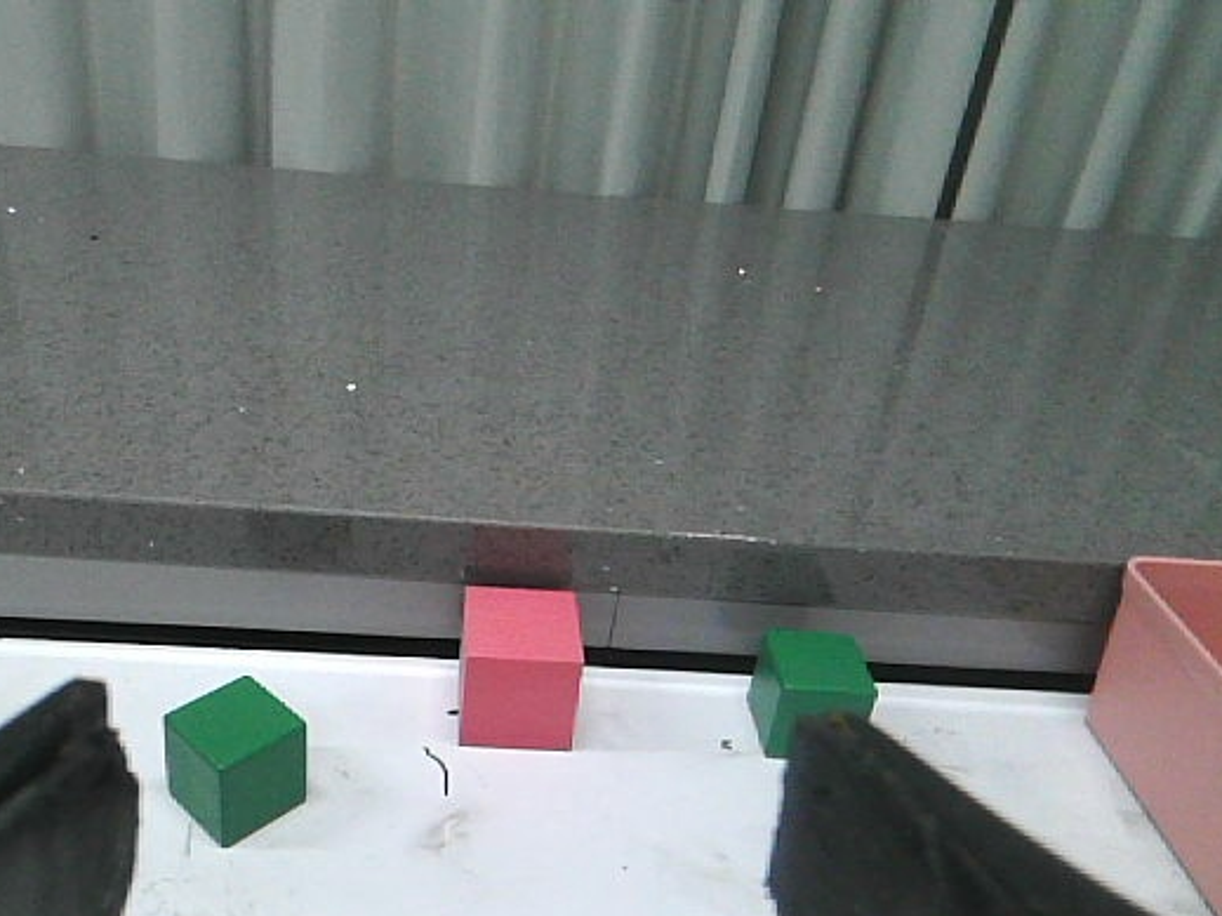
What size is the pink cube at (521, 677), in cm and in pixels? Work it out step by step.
Physical size ≈ 8.2 cm
Edge pixels: (519, 748), (524, 590)
Size in pixels = √((524 - 519)² + (748 - 590)²) = 158 px
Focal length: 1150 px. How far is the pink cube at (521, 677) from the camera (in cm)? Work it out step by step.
Distance from the camera = focal length × physical size / size in pixels = 1150 × 8.2 / 158 = 59.7 cm
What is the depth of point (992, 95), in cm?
111.4
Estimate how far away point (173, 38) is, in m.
1.079
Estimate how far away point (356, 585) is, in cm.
64.0
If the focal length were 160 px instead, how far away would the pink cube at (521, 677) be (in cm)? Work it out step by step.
Distance from the camera = focal length × physical size / size in pixels = 160 × 8.2 / 158 = 8.3 cm
